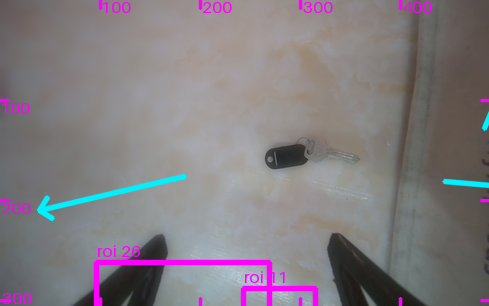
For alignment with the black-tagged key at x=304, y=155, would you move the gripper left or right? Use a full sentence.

The black-tagged key at x=304, y=155 is positioned to the gripper's right.

